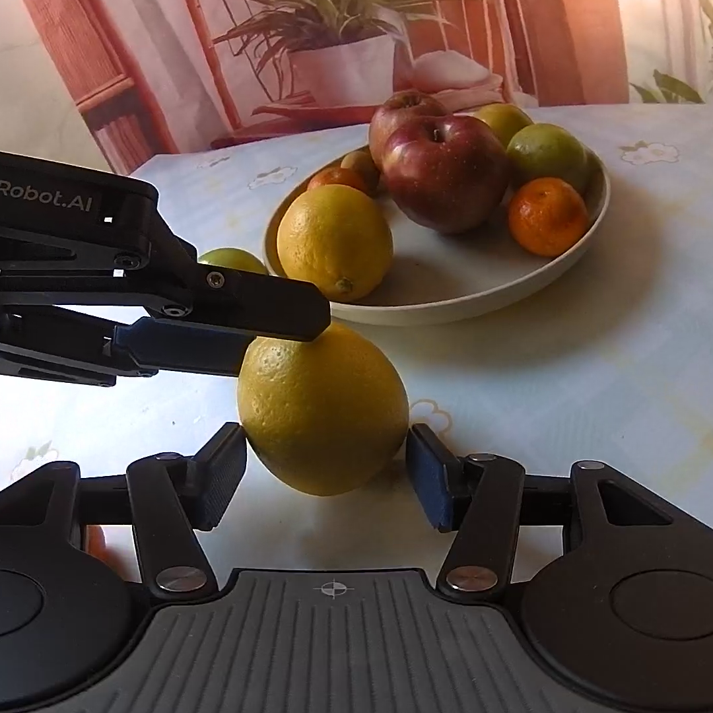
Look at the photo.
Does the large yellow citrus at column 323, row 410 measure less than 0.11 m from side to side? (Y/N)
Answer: Y
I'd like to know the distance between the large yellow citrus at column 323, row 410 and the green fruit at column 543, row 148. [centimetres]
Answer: 18.5
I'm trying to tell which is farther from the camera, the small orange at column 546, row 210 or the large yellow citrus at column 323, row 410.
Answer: small orange
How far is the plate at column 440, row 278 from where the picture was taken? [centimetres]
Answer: 23.8
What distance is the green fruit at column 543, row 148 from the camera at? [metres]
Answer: 0.225
